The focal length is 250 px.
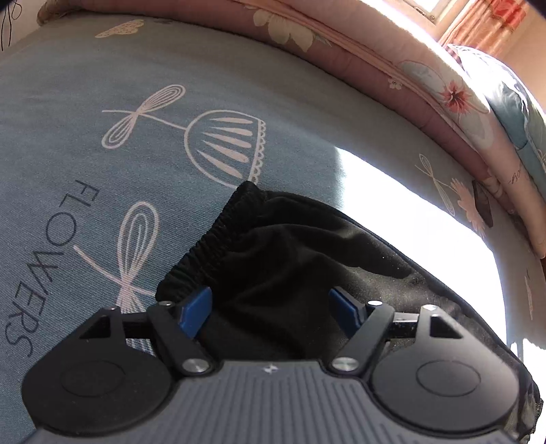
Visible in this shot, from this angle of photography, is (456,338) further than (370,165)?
No

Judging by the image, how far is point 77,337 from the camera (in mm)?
63

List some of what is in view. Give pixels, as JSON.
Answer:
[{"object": "elastic band", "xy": [212, 239]}]

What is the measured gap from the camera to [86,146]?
174 mm

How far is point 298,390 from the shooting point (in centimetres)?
5.1

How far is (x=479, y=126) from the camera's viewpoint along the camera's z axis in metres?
0.419

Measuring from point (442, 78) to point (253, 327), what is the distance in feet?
1.884

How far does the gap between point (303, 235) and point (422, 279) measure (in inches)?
5.85

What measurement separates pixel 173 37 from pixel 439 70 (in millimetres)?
521

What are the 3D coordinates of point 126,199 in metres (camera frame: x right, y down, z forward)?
(-0.109, -0.022, 0.169)

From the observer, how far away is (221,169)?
0.706 feet

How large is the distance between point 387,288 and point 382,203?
0.358 feet

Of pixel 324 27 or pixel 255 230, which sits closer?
pixel 255 230

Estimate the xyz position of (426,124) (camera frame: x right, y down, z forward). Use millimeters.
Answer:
(368, -247, 490)

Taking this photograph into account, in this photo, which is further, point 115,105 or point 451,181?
point 451,181

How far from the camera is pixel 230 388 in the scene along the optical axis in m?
0.052

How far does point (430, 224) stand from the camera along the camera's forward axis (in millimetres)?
305

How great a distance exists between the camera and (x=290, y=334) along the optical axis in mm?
155
